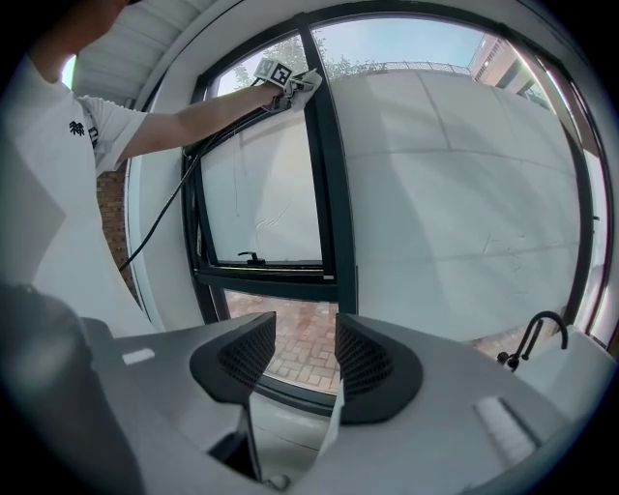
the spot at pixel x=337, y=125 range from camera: 36.2 centimetres
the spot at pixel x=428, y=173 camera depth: 38.7 centimetres
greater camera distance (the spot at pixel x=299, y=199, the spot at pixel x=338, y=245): The spot at pixel x=299, y=199
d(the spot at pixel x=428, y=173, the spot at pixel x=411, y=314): 52.5 centimetres
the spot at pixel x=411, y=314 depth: 46.7 centimetres
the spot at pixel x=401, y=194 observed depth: 43.1 centimetres
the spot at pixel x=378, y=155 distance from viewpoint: 43.2 centimetres
